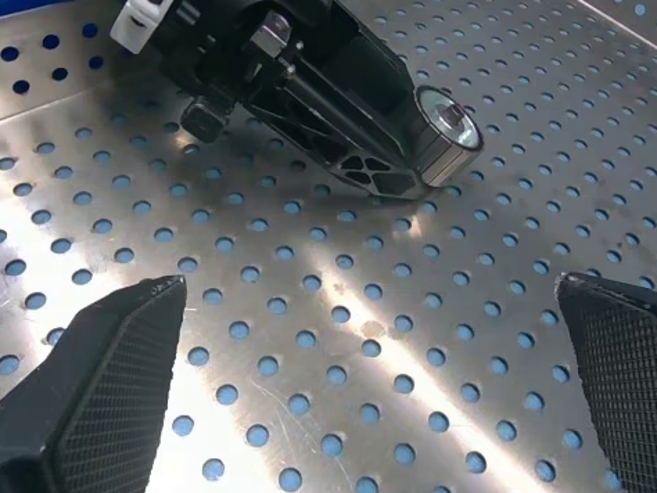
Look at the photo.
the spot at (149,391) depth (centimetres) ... 8.2
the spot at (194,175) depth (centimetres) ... 21.6
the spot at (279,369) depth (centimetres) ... 17.9
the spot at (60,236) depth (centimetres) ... 19.0
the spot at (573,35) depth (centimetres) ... 33.2
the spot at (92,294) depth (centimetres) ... 18.0
